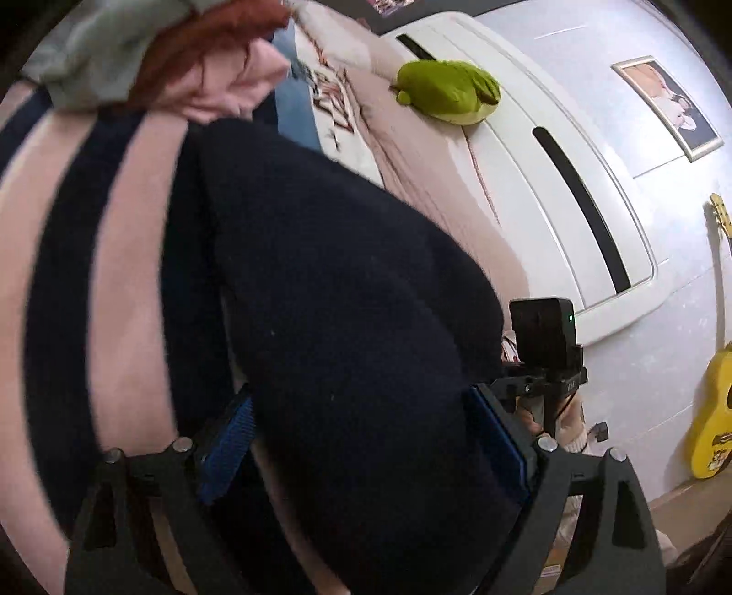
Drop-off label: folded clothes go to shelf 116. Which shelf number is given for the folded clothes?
Shelf 116
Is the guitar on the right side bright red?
No, it's yellow.
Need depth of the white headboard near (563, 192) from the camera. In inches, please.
22.7
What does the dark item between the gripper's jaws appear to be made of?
Soft fabric
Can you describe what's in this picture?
A gripper is over a bed with dark fabric and folded clothes on it, with a wall and a small stringed instrument in the background.
